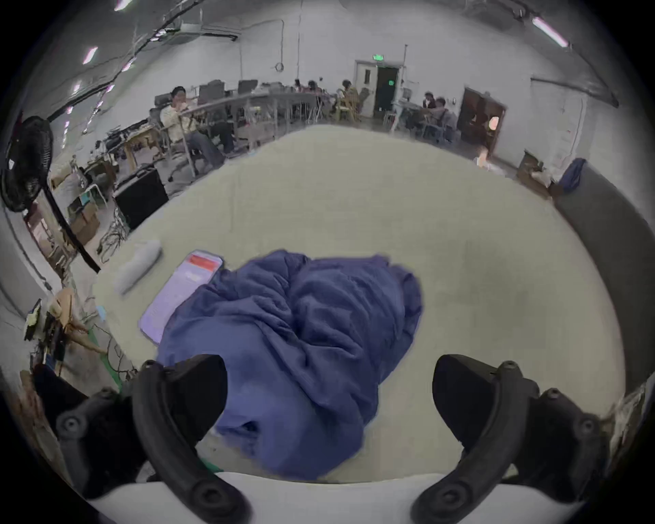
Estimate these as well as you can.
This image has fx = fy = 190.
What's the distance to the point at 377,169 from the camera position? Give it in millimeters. 554 millimeters
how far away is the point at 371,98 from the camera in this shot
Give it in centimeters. 481.7 centimeters
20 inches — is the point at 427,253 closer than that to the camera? yes
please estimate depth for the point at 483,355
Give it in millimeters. 185 millimeters
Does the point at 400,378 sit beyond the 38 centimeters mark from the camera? no
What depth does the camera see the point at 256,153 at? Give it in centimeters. 64.8 centimeters
